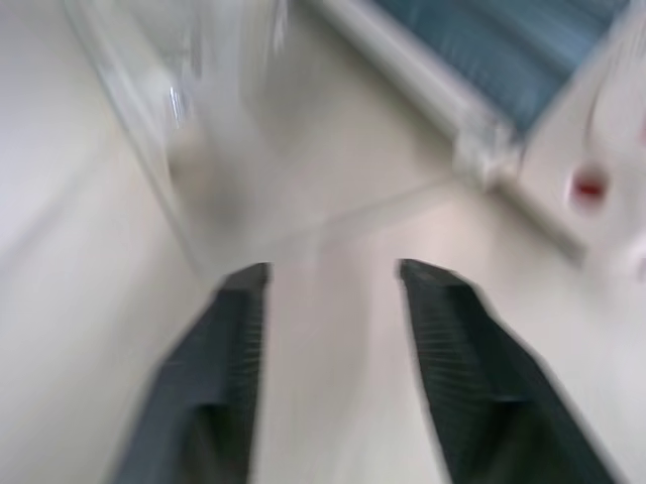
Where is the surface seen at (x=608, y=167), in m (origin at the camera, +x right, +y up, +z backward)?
(0.100, 0.025, -0.136)

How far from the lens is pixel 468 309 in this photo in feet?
0.23

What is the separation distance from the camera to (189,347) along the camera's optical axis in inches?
2.60

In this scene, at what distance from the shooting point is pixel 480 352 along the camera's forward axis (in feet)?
0.21

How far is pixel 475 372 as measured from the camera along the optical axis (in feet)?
0.20

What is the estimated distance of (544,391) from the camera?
0.06 metres

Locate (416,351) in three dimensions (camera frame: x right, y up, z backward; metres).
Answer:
(0.021, -0.024, -0.085)

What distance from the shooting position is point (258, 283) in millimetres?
84

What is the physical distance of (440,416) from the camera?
2.84 inches

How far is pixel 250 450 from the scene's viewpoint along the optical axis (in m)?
0.07

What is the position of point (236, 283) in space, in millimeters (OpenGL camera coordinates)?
(-17, -9, -81)

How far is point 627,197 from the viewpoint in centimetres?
13.6
